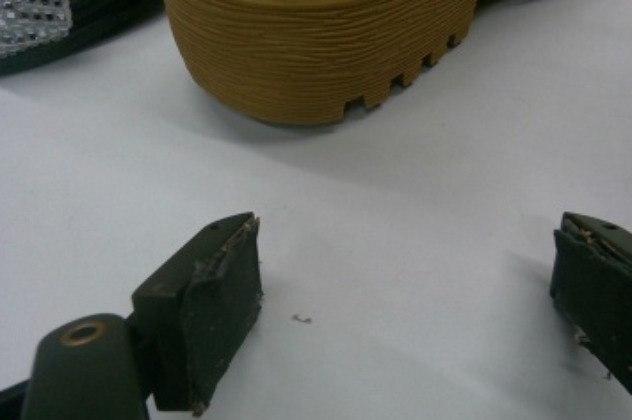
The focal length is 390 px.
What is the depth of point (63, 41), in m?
0.156
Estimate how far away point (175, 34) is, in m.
0.124
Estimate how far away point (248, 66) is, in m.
0.113
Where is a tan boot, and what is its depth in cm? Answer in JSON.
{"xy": [317, 54], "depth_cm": 11.0}
